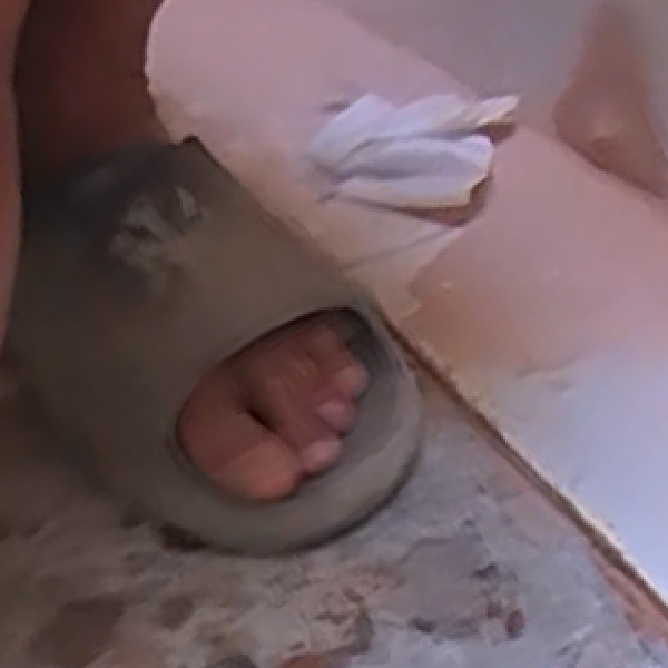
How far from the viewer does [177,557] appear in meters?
0.51

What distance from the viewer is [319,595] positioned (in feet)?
1.63

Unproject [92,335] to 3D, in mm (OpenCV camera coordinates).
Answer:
(-90, 1, 531)

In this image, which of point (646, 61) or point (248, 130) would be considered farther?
point (248, 130)

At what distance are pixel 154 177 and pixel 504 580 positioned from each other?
198 mm

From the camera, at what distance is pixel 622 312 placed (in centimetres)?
59.8

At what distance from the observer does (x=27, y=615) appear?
0.50 metres

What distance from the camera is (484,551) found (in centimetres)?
51.1

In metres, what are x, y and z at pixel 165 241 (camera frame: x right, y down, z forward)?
(-0.062, -0.034, 0.533)

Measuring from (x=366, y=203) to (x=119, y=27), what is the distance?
0.17m

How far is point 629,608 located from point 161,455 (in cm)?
17.3

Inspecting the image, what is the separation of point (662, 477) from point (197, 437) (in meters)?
0.17

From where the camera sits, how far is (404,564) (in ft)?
1.66

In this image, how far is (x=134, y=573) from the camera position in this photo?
1.656 ft

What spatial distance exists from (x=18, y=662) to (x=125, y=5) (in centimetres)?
24.1

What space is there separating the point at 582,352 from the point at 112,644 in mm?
224

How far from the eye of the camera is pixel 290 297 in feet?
1.80

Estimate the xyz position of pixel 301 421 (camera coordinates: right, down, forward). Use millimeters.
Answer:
(-12, 32, 524)

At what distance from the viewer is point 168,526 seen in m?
0.52
